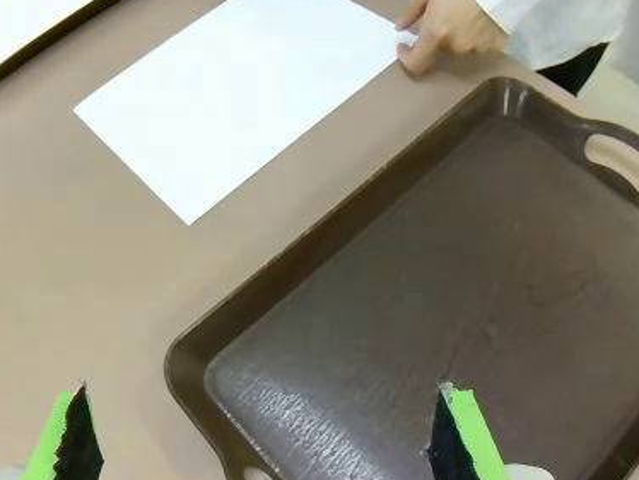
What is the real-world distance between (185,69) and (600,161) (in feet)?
1.34

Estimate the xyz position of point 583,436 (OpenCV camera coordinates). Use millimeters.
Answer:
(181, 134, 381)

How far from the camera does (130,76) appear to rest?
61.1 cm

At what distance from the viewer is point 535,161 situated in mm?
497

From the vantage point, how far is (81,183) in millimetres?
543

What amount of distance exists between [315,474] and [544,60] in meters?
0.56

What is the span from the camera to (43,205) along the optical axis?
535 mm

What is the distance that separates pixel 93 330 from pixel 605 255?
16.05 inches

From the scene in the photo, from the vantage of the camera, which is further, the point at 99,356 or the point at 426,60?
the point at 426,60

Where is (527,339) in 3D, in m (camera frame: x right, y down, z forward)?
(0.149, 0.071, 0.421)

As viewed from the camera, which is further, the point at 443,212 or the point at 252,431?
the point at 443,212

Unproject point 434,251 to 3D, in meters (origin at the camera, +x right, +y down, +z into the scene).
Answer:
(0.088, 0.009, 0.465)

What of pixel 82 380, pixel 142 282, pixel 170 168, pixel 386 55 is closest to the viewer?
pixel 82 380

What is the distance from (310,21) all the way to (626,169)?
35.1 cm

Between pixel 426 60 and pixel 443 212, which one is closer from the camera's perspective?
pixel 443 212

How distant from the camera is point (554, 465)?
1.226ft

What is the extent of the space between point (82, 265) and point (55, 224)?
57 mm

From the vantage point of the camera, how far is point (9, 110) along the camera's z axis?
610 mm

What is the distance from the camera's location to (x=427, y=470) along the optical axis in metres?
0.38

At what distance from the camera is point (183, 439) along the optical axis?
1.364 ft

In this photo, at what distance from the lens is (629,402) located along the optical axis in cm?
38.8

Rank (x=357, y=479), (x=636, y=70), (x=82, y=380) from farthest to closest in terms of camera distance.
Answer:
(x=636, y=70) > (x=82, y=380) > (x=357, y=479)

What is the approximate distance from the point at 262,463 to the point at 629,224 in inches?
13.22
